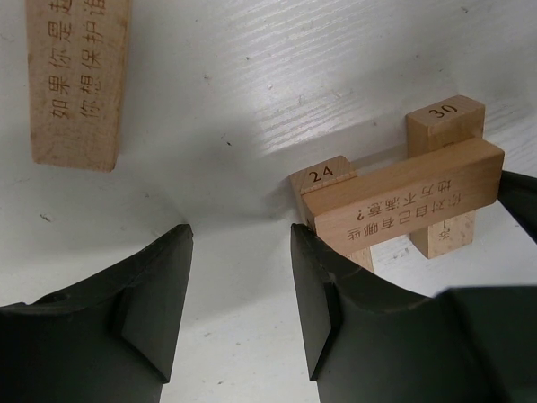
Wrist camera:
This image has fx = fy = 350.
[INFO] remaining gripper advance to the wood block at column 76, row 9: 1.1cm.
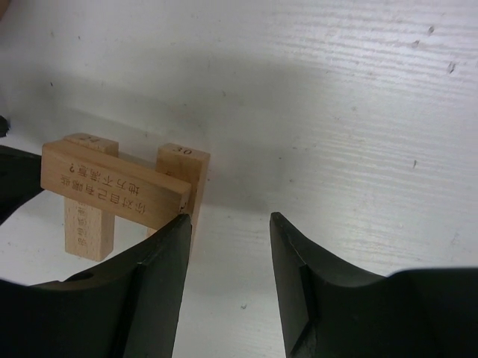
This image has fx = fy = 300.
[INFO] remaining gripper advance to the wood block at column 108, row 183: 1.0cm.
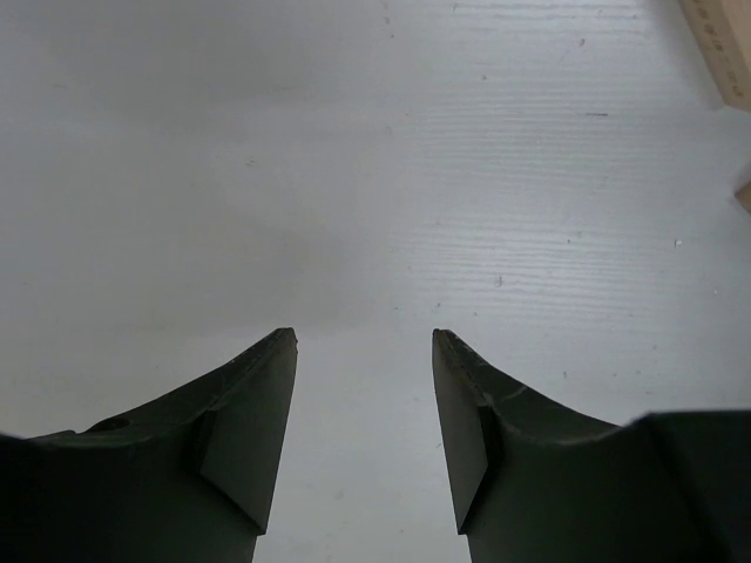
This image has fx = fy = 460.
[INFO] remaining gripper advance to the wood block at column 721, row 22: 9.1cm.
